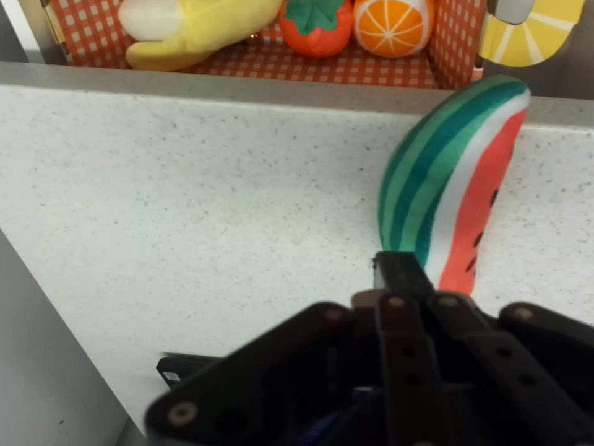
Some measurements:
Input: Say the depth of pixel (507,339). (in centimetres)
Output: 10.1
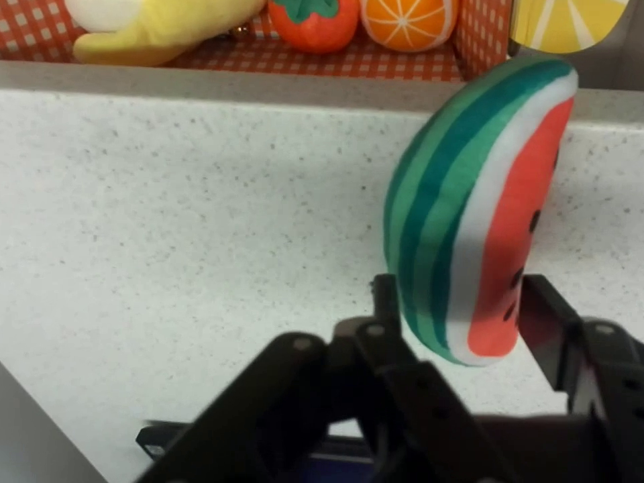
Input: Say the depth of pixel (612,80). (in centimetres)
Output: 28.8
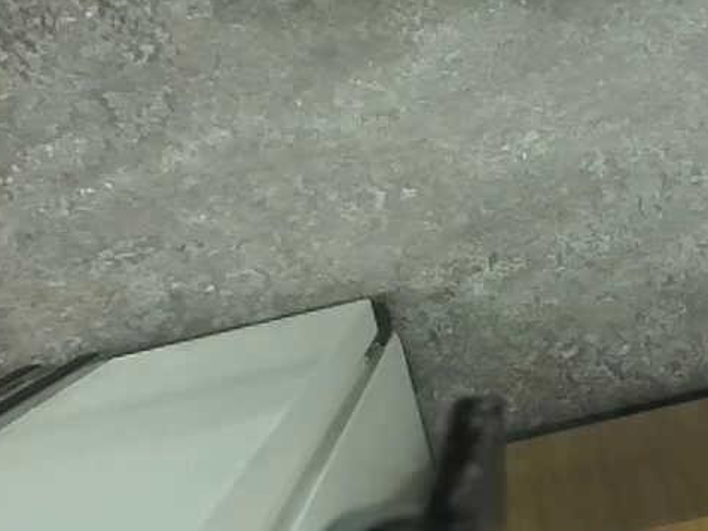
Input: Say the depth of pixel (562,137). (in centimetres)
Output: 125.8
